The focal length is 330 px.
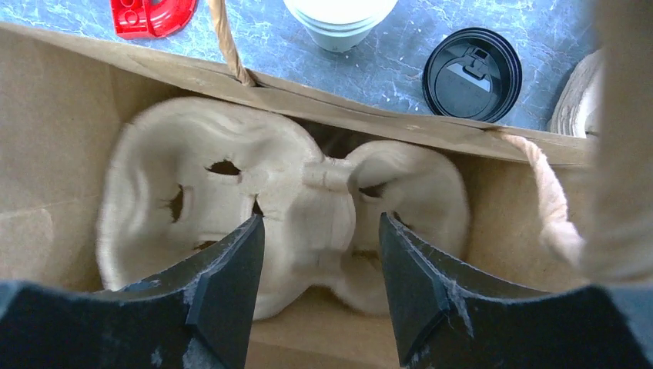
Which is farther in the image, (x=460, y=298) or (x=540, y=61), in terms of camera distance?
(x=540, y=61)

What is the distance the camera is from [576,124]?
0.277 metres

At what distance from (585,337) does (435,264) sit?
0.054 metres

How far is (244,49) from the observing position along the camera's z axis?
13.51 inches

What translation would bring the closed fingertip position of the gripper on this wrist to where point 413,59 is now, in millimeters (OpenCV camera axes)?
(92, -147, 192)

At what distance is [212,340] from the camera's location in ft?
0.261

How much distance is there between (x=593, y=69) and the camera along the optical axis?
0.925 ft

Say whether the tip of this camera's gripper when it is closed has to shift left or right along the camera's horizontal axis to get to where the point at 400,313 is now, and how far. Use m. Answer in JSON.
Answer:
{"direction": "right", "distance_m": 0.026}

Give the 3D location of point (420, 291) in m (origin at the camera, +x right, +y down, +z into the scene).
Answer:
(0.025, 0.028, 0.086)

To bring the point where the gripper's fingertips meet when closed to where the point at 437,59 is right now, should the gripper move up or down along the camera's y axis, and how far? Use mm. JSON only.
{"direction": "up", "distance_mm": 139}

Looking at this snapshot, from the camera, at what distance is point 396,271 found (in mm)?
114

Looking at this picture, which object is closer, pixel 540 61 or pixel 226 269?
pixel 226 269

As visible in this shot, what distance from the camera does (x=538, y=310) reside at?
0.141 ft

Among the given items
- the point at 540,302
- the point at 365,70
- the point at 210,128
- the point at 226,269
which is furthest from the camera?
the point at 365,70

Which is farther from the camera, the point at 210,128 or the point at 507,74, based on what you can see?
the point at 507,74

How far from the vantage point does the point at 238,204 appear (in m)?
0.178

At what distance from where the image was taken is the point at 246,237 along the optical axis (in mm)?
116

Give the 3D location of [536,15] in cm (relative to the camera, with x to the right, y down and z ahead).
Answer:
(21.3, -17.1, 33.2)

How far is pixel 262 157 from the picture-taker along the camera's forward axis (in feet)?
0.576

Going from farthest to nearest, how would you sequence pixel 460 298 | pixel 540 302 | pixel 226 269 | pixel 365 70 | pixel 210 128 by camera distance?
pixel 365 70 → pixel 210 128 → pixel 226 269 → pixel 460 298 → pixel 540 302

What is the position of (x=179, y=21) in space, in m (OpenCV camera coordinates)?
(-0.148, -0.167, 0.335)

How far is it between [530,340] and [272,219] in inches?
5.67

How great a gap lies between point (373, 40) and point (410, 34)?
0.127ft

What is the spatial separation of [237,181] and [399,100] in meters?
0.228

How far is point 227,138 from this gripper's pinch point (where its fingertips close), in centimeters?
6.5

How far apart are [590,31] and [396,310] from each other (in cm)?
38.4

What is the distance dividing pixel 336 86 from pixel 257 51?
0.090 metres
